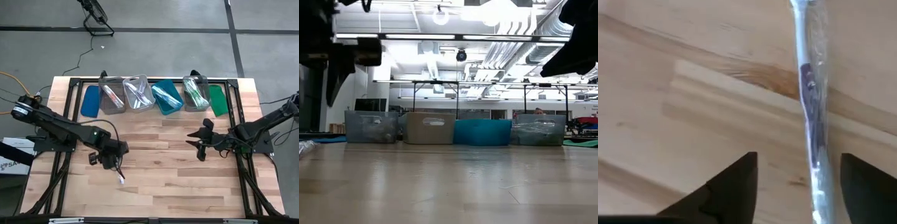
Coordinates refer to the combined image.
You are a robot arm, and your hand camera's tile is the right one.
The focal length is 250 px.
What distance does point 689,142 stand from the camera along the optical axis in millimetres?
180

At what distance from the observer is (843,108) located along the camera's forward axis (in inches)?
5.93

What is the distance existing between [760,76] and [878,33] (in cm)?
7.7

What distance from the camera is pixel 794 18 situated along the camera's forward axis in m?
0.156

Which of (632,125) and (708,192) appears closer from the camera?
(708,192)

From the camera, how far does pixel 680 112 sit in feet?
0.592

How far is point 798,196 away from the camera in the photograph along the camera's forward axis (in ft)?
0.531

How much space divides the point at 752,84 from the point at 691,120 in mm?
50

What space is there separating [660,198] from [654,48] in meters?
0.107

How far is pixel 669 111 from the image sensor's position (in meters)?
0.182

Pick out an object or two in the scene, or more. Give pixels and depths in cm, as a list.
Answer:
- wrapped toothbrush (812, 129): 15.3 cm

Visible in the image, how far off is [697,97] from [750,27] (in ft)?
0.193

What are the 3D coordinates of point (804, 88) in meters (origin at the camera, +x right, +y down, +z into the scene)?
(0.036, -0.014, 0.154)

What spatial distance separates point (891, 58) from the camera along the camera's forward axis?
0.142m

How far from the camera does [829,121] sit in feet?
0.503

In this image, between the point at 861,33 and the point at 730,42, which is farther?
the point at 730,42

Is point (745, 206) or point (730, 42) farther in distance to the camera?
point (730, 42)

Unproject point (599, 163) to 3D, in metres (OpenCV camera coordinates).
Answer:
(-0.109, 0.039, 0.200)
